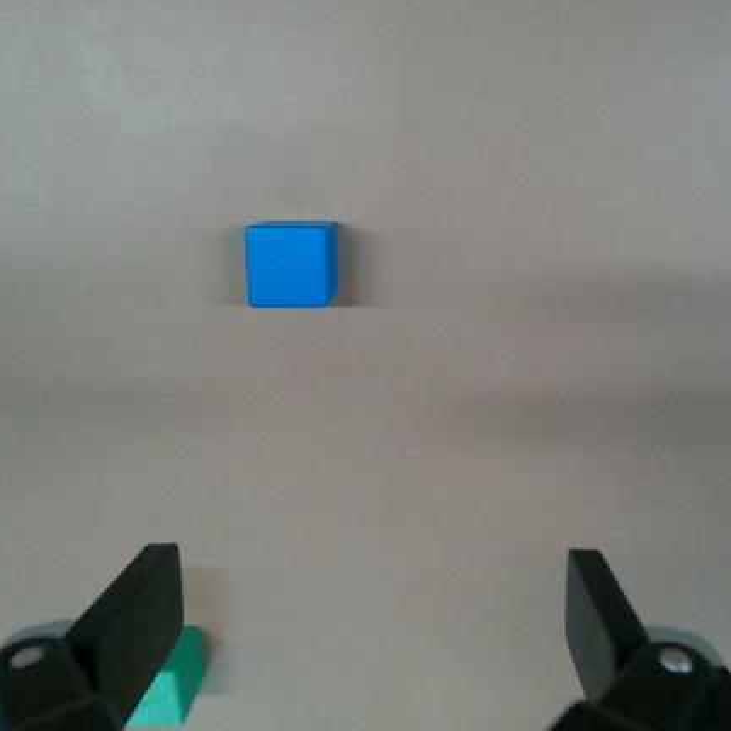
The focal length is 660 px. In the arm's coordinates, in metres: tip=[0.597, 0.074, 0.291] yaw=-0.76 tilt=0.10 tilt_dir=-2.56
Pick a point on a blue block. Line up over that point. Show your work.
Blue block: at (289, 254)
Where the gripper would land: (413, 322)
Offset right in the picture ≈ -0.071 m
Offset up in the picture ≈ 0.053 m
Picture right, in the arm's axes = (cos(yaw), sin(yaw)) = (cos(-0.76), sin(-0.76)) = (0.725, -0.689)
Picture up, in the arm's axes = (-sin(yaw), cos(yaw)) = (0.689, 0.725)
Move = offset right × picture right + offset up × picture up = -0.071 × (0.725, -0.689) + 0.053 × (0.689, 0.725) = (-0.015, 0.087) m
Goal = tip + move = (0.597, 0.074) + (-0.015, 0.087) = (0.582, 0.161) m
Length of the move = √((-0.015)² + 0.087²) = 0.088 m
Lined up before the move (within 0.02 m)? 0.088 ≥ 0.02, so no
